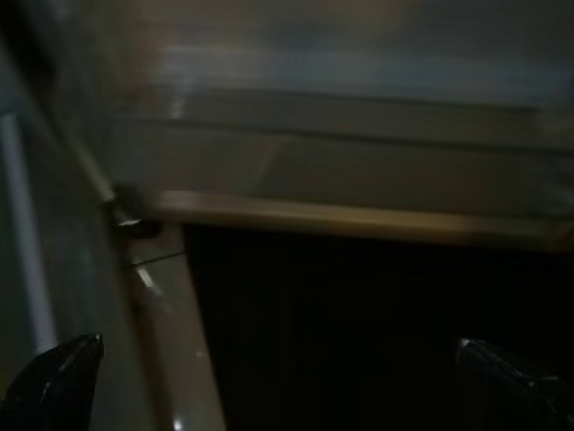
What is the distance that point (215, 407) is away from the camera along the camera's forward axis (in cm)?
70.0

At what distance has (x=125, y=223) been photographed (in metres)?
0.765

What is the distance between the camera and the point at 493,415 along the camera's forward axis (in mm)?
102

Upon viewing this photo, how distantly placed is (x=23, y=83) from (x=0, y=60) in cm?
3.2

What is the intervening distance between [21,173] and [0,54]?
0.090 meters

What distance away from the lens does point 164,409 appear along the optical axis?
699 mm

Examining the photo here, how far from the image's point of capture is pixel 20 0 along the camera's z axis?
0.407m

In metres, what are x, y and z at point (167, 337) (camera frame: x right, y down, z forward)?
(-0.146, 0.148, 0.733)

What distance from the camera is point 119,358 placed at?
0.631 meters

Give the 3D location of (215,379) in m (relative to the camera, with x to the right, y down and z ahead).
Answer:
(-0.084, 0.194, 0.713)

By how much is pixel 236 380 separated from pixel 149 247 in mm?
204

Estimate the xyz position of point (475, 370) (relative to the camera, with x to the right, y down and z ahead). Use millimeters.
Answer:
(33, 27, 109)

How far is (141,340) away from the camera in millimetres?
731

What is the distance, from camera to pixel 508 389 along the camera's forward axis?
0.318 ft

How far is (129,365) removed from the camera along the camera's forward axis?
63.9 cm
